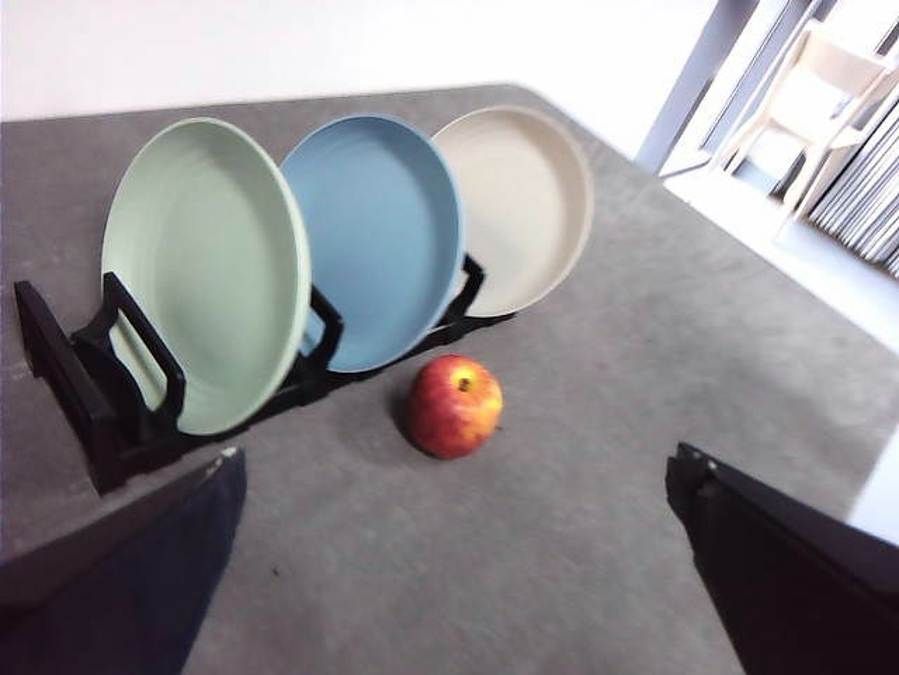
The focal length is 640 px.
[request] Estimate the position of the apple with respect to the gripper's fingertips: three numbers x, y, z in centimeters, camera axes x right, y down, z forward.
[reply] (-0.4, 2.1, 33.0)
